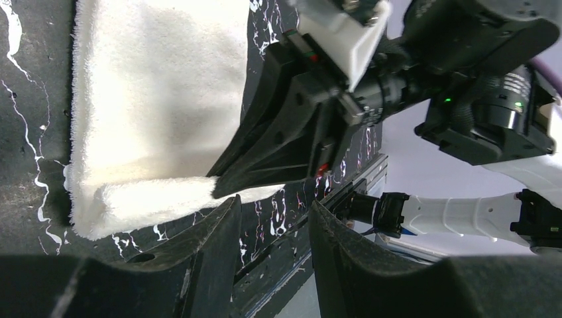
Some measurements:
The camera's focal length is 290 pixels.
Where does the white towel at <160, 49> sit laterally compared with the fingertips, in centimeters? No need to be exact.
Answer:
Left 9 centimeters
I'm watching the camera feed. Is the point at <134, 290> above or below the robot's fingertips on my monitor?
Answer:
Below
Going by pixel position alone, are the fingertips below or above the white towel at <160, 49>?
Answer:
Below
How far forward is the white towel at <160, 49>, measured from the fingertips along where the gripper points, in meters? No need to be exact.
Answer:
Roughly 0.13 meters
